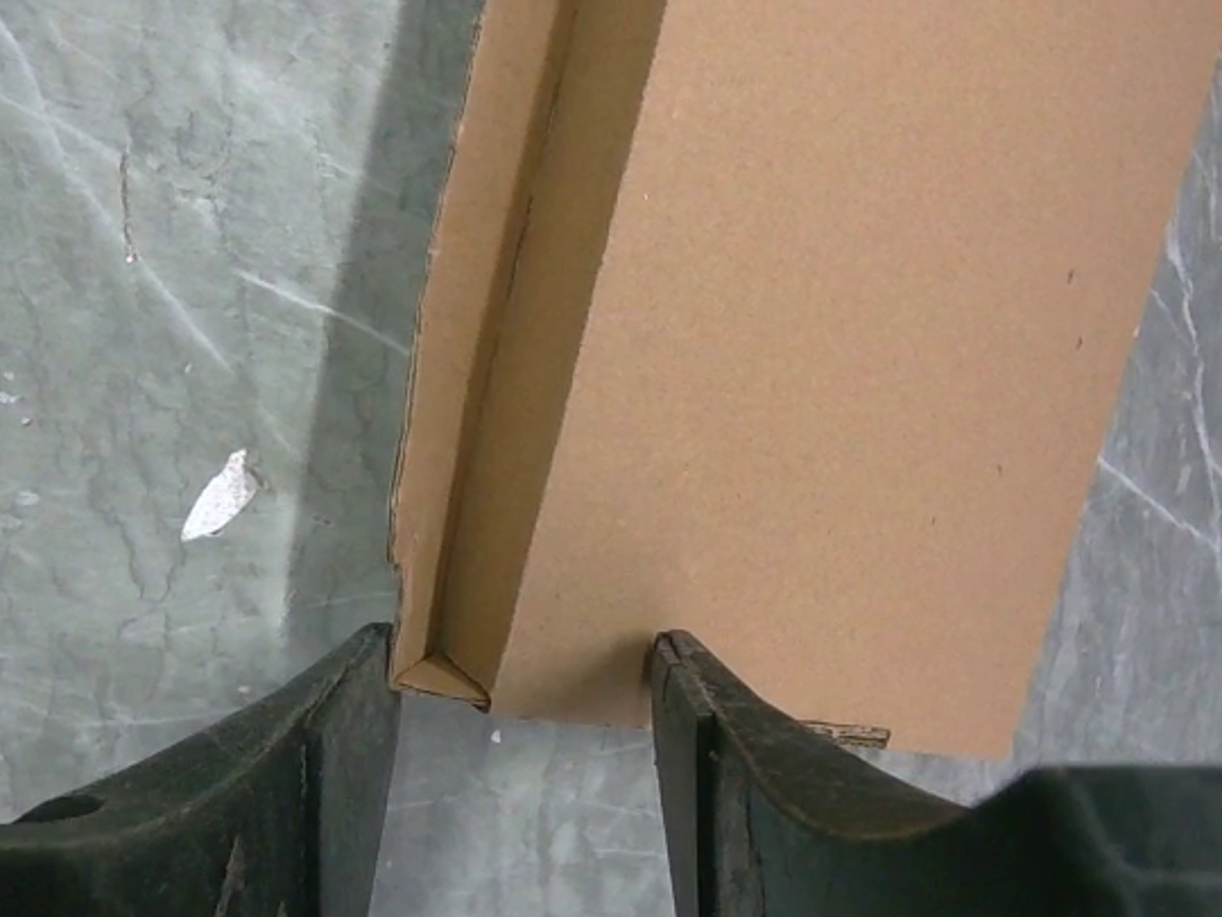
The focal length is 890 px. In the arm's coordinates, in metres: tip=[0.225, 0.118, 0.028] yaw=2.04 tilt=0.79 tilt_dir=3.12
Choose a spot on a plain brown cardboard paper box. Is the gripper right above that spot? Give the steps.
Plain brown cardboard paper box: at (793, 270)
Where the gripper would land: (541, 637)
Gap right in the picture ≈ 0.042 m
Gap up in the picture ≈ 0.061 m
Picture right, in the arm's axes = (cos(yaw), sin(yaw)) = (cos(2.04), sin(2.04)) = (-0.452, 0.892)
Picture up, in the arm's axes = (-sin(yaw), cos(yaw)) = (-0.892, -0.452)
Move = gap right * picture right + gap up * picture up = 0.042 * (-0.452, 0.892) + 0.061 * (-0.892, -0.452) = (-0.073, 0.010) m
Target = tip + move = (0.225, 0.118) + (-0.073, 0.010) = (0.152, 0.128) m
Length of the move = sqrt((-0.073)^2 + 0.010^2) = 0.074 m
Lined up (within 0.02 m)? 0.074 >= 0.02, so no
